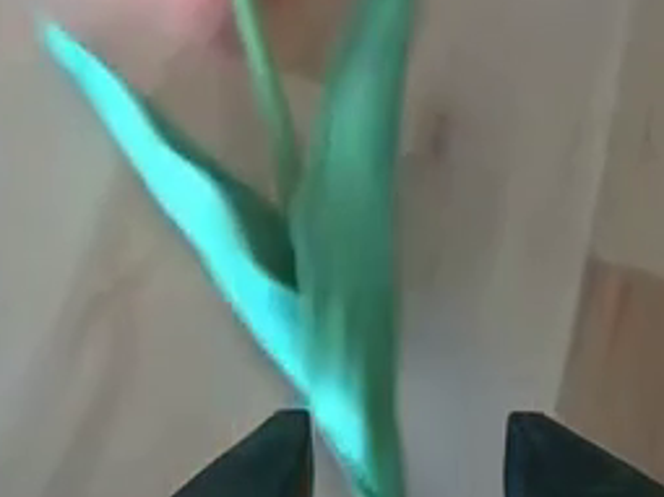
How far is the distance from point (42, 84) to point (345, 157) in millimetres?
65

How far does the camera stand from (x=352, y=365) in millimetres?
128

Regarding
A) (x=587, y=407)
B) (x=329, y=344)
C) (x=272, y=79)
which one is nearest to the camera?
(x=329, y=344)

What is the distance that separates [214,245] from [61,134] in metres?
0.042

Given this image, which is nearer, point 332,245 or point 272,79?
point 332,245

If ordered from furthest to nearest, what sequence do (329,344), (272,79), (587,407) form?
1. (272,79)
2. (587,407)
3. (329,344)

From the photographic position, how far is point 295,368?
0.134m

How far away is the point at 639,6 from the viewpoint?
196 mm

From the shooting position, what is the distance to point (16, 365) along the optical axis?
14.1 cm

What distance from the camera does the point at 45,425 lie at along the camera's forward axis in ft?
0.451

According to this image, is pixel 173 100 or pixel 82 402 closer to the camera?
pixel 82 402

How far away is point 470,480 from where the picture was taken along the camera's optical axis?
14.1 cm

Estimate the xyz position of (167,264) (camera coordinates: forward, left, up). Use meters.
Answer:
(0.153, 0.030, -0.003)

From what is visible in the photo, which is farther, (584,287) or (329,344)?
(584,287)

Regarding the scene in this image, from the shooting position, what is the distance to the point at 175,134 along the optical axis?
159 mm

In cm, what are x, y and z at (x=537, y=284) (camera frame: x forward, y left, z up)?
(16.0, -3.9, -0.7)

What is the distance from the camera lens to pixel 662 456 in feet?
0.484

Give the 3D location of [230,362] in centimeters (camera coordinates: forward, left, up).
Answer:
(14.6, 1.8, -2.0)

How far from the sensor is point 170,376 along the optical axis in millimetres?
144

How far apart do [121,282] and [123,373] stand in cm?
1.7

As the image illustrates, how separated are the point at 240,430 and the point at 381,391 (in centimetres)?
2.8

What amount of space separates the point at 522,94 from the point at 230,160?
0.064m

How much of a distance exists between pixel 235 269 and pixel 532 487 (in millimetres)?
67
